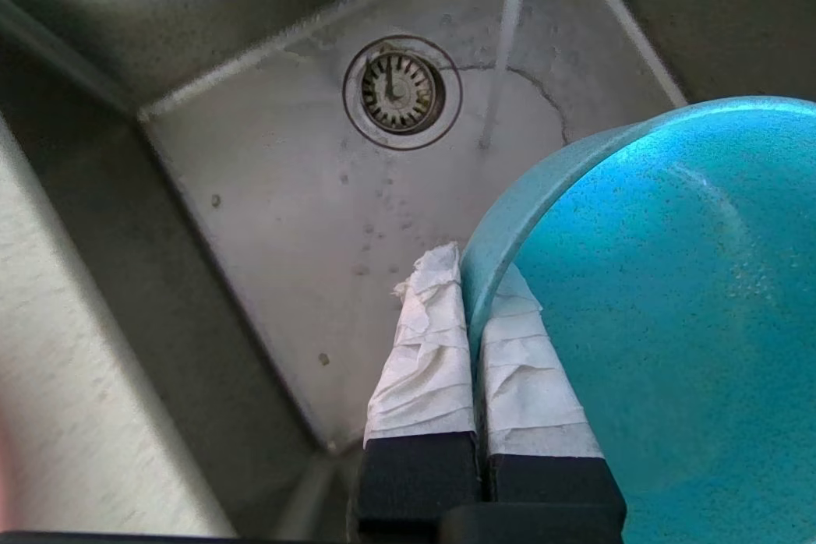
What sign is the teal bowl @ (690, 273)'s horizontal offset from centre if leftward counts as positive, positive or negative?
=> negative
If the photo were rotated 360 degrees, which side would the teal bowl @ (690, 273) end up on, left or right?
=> right
